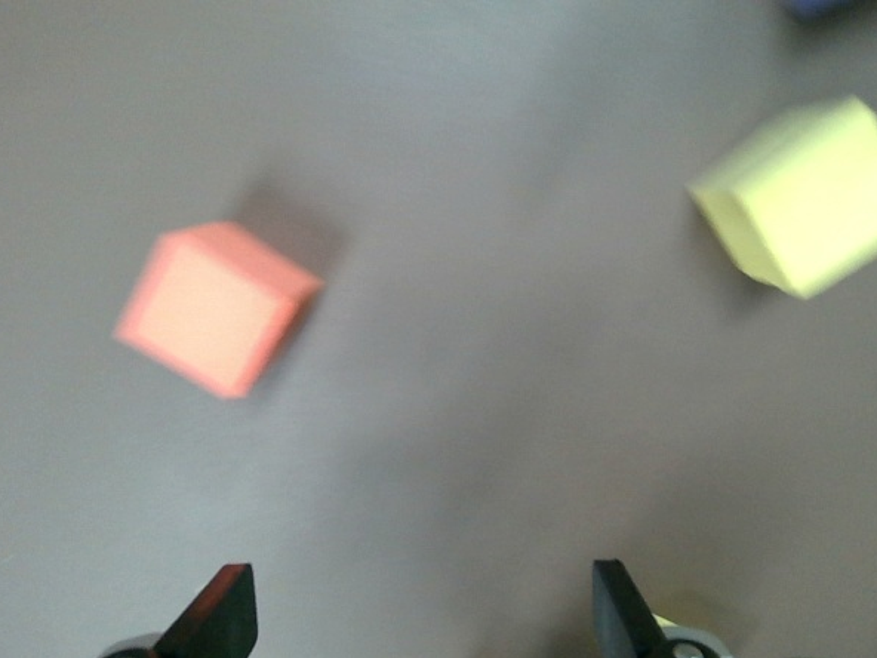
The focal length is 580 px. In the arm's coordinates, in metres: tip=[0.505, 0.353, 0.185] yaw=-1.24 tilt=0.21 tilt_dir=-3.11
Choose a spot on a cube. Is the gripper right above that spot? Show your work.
Cube: pixel (812, 199)
Going straight down, the gripper lands at: (460, 360)
Error right in the picture: about 0.162 m
Error up in the picture: about 0.094 m
Picture right, in the arm's axes = (cos(yaw), sin(yaw)) = (cos(-1.24), sin(-1.24)) = (0.325, -0.946)
Picture up, in the arm's axes = (-sin(yaw), cos(yaw)) = (0.946, 0.325)
Move = error right * picture right + error up * picture up = 0.162 * (0.325, -0.946) + 0.094 * (0.946, 0.325) = (0.142, -0.123) m
New position = tip + move = (0.505, 0.353) + (0.142, -0.123) = (0.647, 0.230) m
Length of the move = sqrt(0.142^2 + (-0.123)^2) = 0.188 m
Lined up (within 0.02 m)? 0.188 >= 0.02, so no
